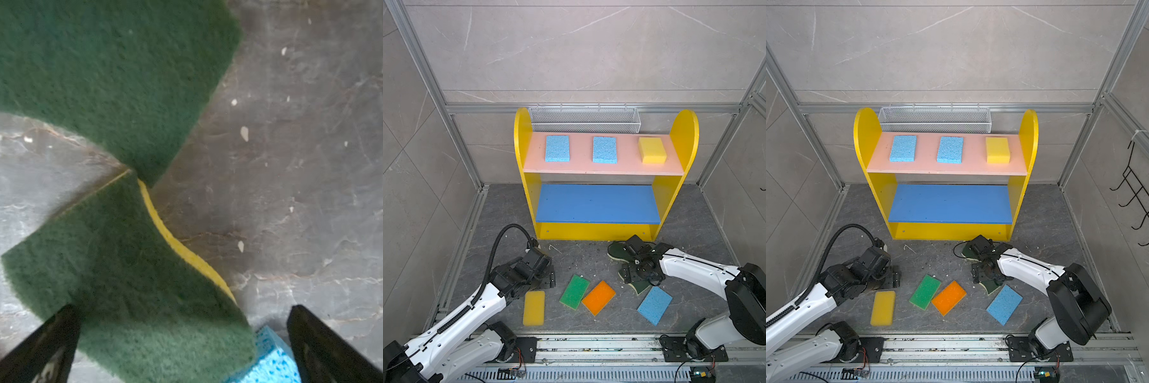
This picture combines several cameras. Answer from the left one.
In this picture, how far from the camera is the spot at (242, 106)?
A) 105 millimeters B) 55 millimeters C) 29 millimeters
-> A
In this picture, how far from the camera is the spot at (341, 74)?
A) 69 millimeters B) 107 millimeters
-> B
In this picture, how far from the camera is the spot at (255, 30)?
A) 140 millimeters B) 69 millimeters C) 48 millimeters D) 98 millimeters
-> D
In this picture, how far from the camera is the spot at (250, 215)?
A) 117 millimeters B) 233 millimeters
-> A
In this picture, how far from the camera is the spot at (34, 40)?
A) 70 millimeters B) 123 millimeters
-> A
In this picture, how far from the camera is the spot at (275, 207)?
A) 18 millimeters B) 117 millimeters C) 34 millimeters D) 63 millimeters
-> B
